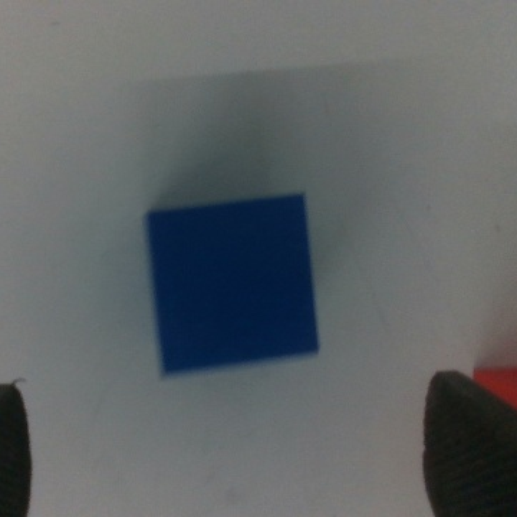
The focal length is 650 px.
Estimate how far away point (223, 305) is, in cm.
20.0
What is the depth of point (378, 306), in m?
0.252
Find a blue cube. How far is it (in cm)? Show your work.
Location: (230, 282)
Edges: (223, 203), (241, 363)
Apparent size = sqrt((241 - 223)**2 + (363 - 203)**2) = 161 px
Real size ~ 5.0 cm
Depth = focal length * real size / apparent size = 650 * 5.0 / 161 = 20.2 cm
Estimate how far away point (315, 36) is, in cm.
24.4
